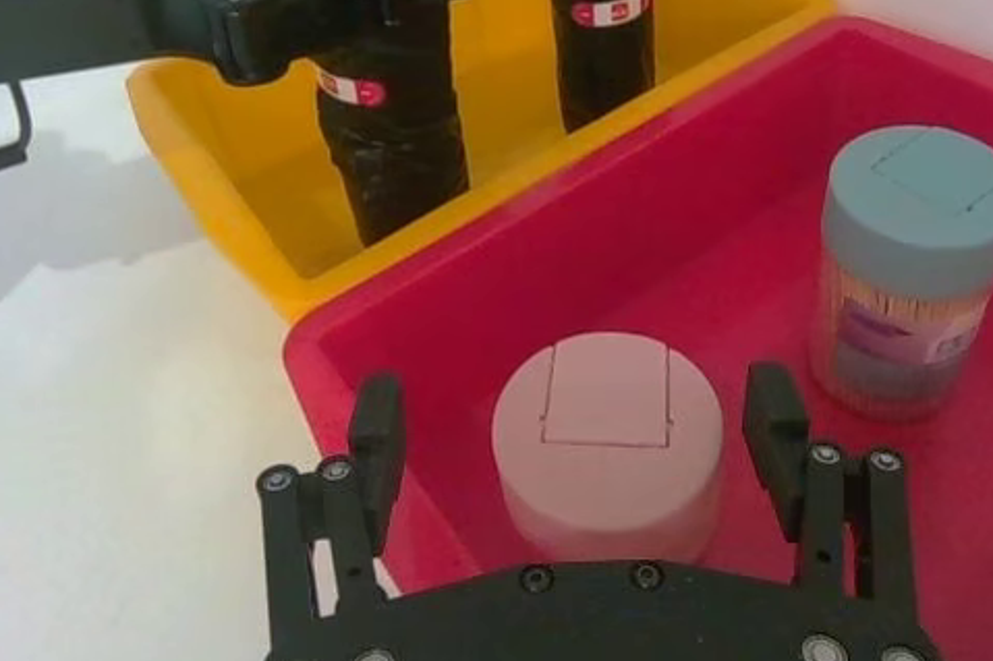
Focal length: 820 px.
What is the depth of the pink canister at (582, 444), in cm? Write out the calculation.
Physical span ≈ 4.8 cm
Opposite edges: (491, 443), (721, 447)
Span in the image = sqrt((721 - 491)^2 + (447 - 443)^2) = 230 px
Depth = focal length * physical span / span in the image = 820 * 4.8 / 230 = 17.1 cm
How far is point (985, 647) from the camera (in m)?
0.204
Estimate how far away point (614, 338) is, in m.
0.189
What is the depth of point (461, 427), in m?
0.270
